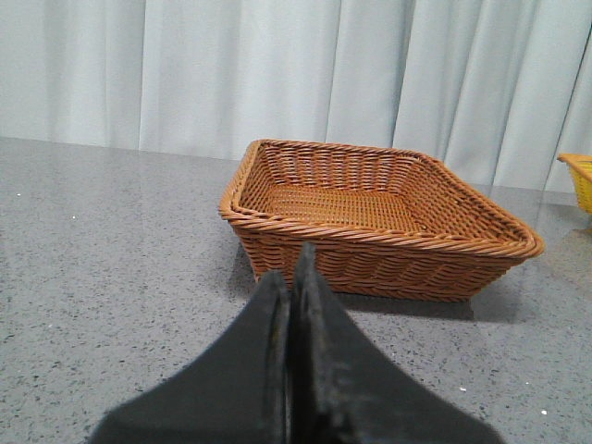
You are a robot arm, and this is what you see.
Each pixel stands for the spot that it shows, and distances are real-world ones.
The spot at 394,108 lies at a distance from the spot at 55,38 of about 0.56 m.
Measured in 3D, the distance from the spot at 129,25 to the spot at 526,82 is 0.65 m.
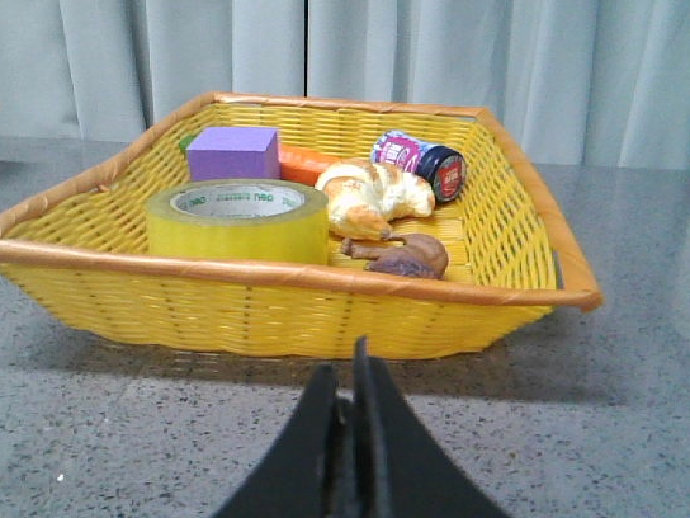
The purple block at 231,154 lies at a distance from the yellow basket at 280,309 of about 0.21 m.
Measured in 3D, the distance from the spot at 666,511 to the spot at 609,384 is 0.08 m.
